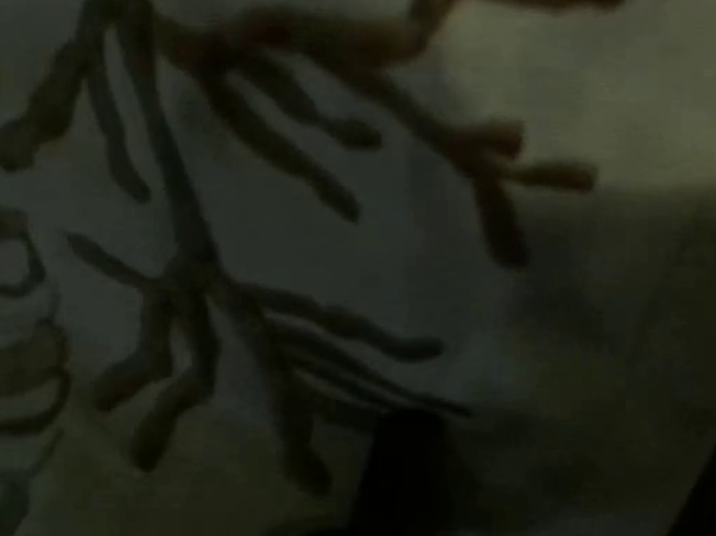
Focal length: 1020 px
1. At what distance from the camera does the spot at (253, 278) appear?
~0.159 metres
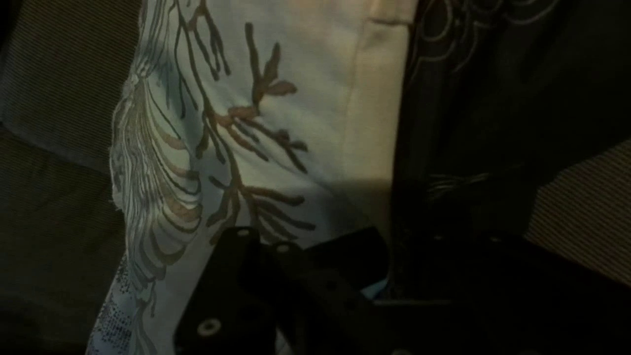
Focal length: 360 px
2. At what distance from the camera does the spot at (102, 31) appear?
~0.568 metres
